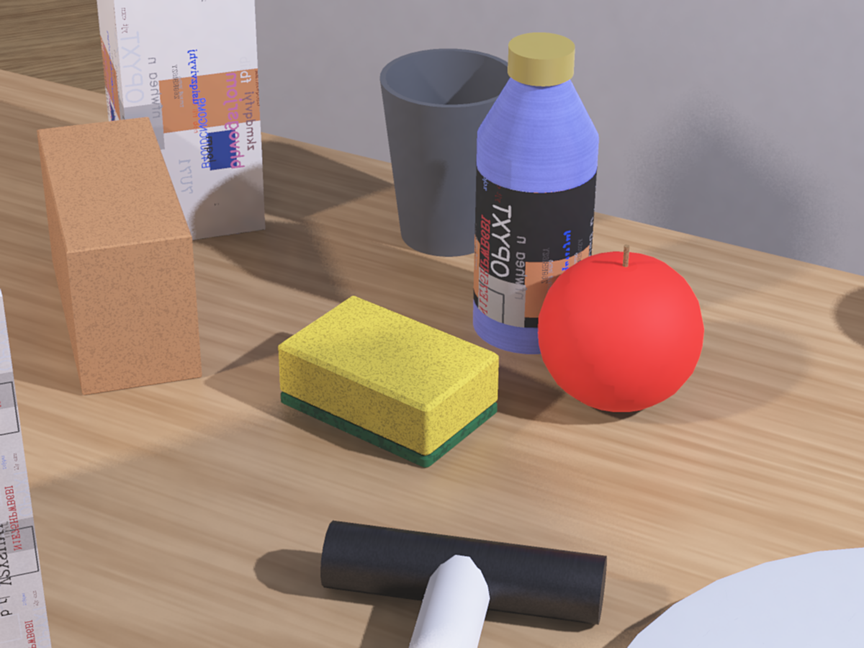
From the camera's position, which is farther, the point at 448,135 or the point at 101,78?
the point at 101,78

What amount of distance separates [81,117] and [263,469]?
373mm

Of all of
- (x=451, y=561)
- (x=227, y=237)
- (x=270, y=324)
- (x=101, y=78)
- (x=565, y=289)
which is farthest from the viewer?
(x=101, y=78)

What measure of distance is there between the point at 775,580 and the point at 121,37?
1.364ft

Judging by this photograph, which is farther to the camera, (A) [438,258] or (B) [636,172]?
(B) [636,172]

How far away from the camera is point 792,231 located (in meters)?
1.289

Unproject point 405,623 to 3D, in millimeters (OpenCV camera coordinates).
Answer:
(-10, 117, 714)

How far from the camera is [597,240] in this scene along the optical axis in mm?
969

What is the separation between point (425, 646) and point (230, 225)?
1.185 ft

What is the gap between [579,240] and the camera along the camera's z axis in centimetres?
85.2

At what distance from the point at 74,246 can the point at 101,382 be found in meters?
0.072

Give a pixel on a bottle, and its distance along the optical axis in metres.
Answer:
(531, 191), 0.829 metres

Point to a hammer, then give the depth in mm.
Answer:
[461,579], 698 mm

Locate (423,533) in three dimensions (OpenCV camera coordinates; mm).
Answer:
(-3, 83, 722)

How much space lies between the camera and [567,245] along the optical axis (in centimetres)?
84.8

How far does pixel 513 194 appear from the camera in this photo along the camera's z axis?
2.730 feet

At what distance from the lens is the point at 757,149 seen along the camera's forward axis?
127.0cm

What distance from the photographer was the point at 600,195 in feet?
4.422

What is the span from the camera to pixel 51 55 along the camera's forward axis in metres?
2.291
